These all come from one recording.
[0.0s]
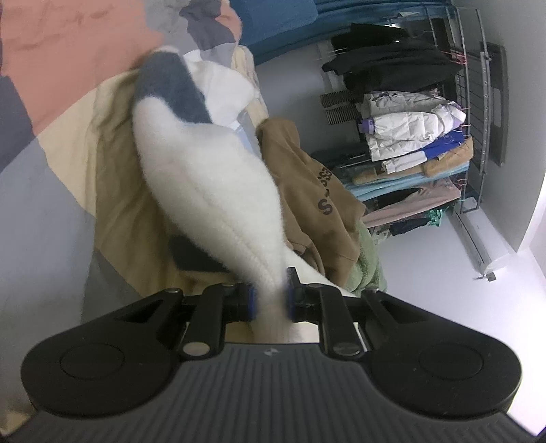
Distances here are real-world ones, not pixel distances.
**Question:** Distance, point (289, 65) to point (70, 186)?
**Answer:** approximately 240 centimetres

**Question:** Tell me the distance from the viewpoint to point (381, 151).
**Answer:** approximately 145 centimetres

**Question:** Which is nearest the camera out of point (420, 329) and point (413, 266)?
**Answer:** point (420, 329)

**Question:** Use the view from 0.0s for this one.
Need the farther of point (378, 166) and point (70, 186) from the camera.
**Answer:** point (378, 166)

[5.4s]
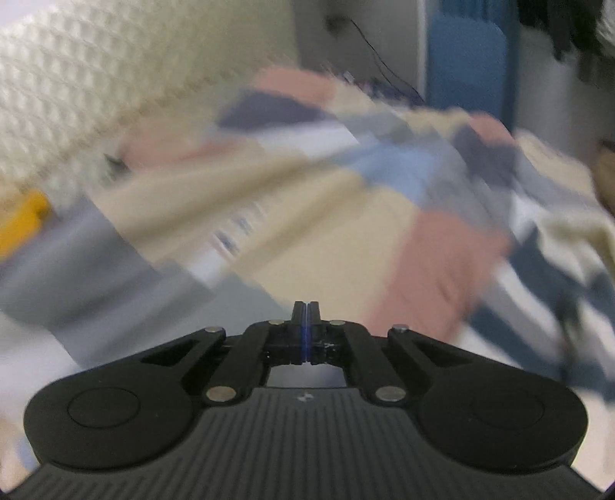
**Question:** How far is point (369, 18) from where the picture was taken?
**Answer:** approximately 111 centimetres

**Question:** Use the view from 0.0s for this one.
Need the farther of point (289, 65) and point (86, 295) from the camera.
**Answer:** point (289, 65)

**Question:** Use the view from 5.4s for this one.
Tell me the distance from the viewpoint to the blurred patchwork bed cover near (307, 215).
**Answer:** approximately 37 centimetres

